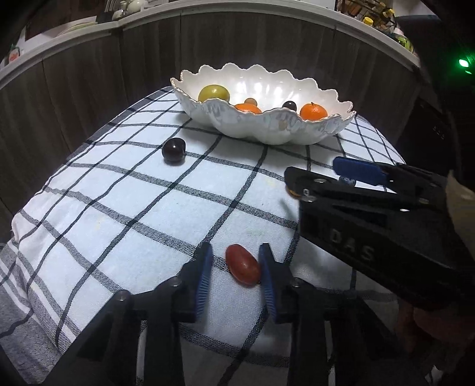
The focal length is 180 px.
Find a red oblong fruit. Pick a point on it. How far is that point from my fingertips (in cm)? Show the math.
Where the fingertips would meet: at (235, 250), depth ~ 13.1 cm
Red oblong fruit: at (243, 265), depth ~ 10.9 cm
Forward = object depth - fingertip depth = 10.9 - 13.1 = -2.2 cm
Right of the fingertips ~ 0.5 cm
Down from the fingertips ~ 0.4 cm
Total distance = sqrt(forward**2 + right**2 + down**2) = sqrt((-2.2)**2 + 0.5**2 + 0.4**2) = 2.3 cm
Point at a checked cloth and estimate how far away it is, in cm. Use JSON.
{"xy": [118, 207], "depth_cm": 14.6}
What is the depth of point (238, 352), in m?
0.08
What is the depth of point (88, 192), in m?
0.15
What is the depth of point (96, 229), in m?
0.13
